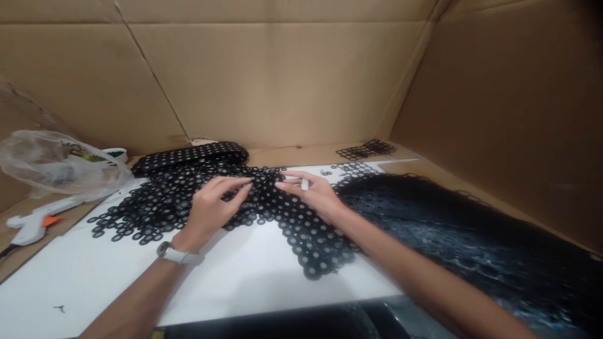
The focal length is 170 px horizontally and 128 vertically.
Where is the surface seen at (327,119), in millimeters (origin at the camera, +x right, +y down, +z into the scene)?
(87, -237, 606)

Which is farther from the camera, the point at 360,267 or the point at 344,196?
the point at 344,196

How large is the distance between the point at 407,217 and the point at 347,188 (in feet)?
0.496

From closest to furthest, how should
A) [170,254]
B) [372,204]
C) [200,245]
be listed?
[170,254] → [200,245] → [372,204]

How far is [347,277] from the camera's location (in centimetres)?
28.2

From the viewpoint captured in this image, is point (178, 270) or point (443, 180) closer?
point (178, 270)

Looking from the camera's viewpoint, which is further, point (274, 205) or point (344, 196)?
point (344, 196)

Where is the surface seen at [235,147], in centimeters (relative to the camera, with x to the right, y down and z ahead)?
(-23.3, -10.3, 55.3)

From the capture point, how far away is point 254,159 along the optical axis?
1.894ft

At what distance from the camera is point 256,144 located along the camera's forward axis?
632 mm

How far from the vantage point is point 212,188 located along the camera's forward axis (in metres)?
0.265

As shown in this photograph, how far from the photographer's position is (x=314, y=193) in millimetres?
313

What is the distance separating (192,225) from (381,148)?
71.2 cm

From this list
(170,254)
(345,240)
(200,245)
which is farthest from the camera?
(345,240)

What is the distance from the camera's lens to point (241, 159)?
528mm

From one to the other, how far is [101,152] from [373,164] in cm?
87.4

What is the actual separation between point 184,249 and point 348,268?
0.273 metres

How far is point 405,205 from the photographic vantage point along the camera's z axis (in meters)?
0.396

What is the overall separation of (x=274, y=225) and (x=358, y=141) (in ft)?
1.900

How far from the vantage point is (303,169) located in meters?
0.558

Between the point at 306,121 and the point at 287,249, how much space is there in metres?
0.517

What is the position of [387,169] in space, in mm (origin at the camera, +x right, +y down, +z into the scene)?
(279, 1, 593)

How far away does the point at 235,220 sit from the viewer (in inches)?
13.77
